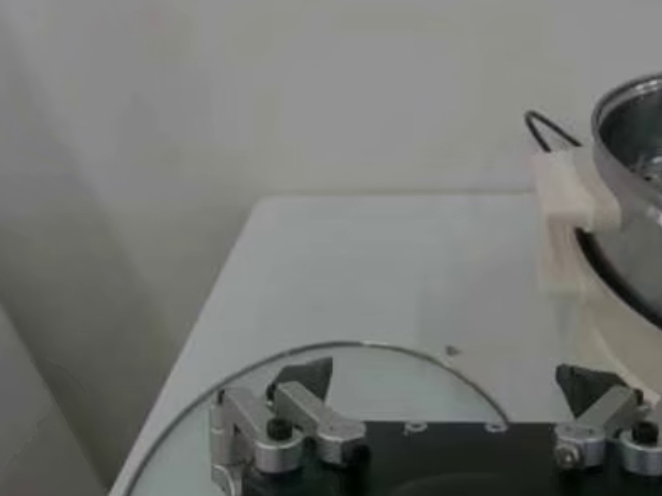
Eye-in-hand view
1. Looking at this photo, what's the depth of the spot at (284, 70)?
[A] 0.644 metres
[B] 1.082 metres
A
2. Depth order question: does the spot at (260, 307) come after the spot at (157, 447) going away from the camera?
[A] No
[B] Yes
B
3. Does the spot at (416, 400) fall at a range of less than 0.7 metres from the camera?
[A] Yes
[B] No
A
4. Between the spot at (615, 198) and the spot at (492, 297), which is at greater depth?
[A] the spot at (492, 297)
[B] the spot at (615, 198)
A
5. Find the real distance, not the image one, between the spot at (492, 297) and the spot at (260, 307).
[A] 0.138 metres
[B] 0.226 metres
B
6. Is the spot at (73, 132) in excess of 1 metre from the lens?
[A] Yes
[B] No
B
7. How far is the spot at (615, 198) to the spot at (73, 132)?
[A] 0.651 metres
[B] 1.316 metres
A
8. Tell me how far it is between the spot at (157, 447) and the spot at (284, 70).
[A] 0.053 metres
[B] 0.207 metres
[C] 0.412 metres
[D] 0.104 metres
C
